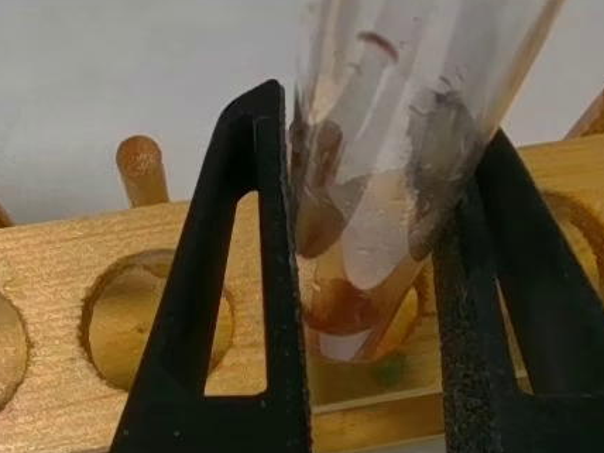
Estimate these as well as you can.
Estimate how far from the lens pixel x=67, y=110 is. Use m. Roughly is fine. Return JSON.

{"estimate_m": 0.24}

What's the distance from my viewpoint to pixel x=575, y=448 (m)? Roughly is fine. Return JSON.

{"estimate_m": 0.08}

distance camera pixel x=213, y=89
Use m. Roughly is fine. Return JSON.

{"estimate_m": 0.24}

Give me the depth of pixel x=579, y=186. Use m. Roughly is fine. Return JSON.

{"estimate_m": 0.14}

